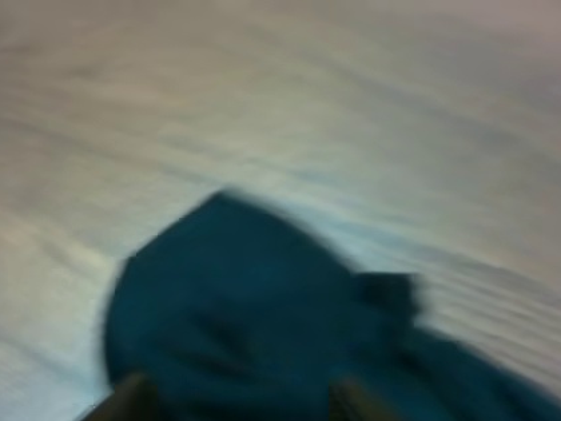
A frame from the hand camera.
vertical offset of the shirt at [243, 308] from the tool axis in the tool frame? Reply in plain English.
The gripper's vertical error to the shirt at [243, 308], expressed in its own frame, is 8.8 cm down.

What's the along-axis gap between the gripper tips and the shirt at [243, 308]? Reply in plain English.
Along the tool axis, the shirt at [243, 308] sits beyond the tool tip by 16.8 cm.

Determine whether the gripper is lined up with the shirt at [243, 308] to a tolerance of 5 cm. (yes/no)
No.

